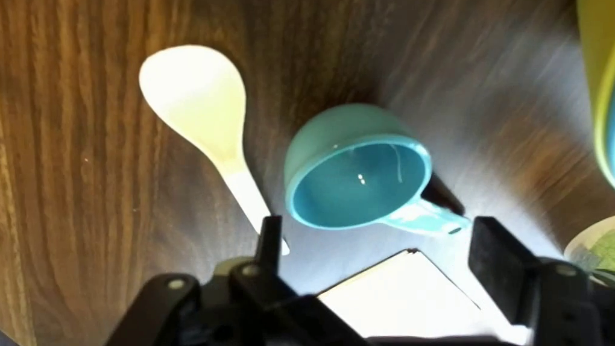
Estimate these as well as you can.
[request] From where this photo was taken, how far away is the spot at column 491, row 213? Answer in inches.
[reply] 11 in.
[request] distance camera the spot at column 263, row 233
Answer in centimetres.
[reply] 14 cm.
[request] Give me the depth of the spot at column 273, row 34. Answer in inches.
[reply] 7 in.
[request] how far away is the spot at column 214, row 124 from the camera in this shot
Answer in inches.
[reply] 7 in.
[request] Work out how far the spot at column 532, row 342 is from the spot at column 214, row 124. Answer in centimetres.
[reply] 14 cm.
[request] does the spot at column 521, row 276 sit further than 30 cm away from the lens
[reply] No.
